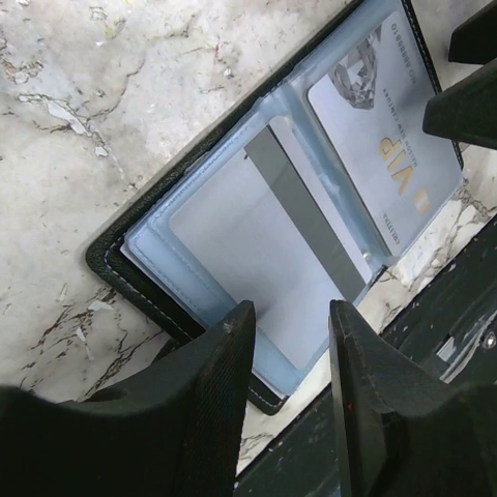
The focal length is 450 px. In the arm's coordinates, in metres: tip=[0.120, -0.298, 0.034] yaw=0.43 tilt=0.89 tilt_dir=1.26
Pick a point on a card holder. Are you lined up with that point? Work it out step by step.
Card holder: pixel (295, 202)
Going straight down, the gripper lands at: (262, 295)
Error right in the picture ≈ 0.015 m
Error up in the picture ≈ 0.031 m
Picture right, in the arm's axes = (cos(yaw), sin(yaw)) = (cos(0.43), sin(0.43)) = (0.909, 0.417)
Picture up, in the arm's axes = (-sin(yaw), cos(yaw)) = (-0.417, 0.909)
Move = error right × picture right + error up × picture up = 0.015 × (0.909, 0.417) + 0.031 × (-0.417, 0.909) = (0.001, 0.034) m
Target = tip + move = (0.120, -0.298) + (0.001, 0.034) = (0.121, -0.264) m
Length of the move = √(0.001² + 0.034²) = 0.034 m
Lined up (within 0.02 m)? 0.034 ≥ 0.02, so no
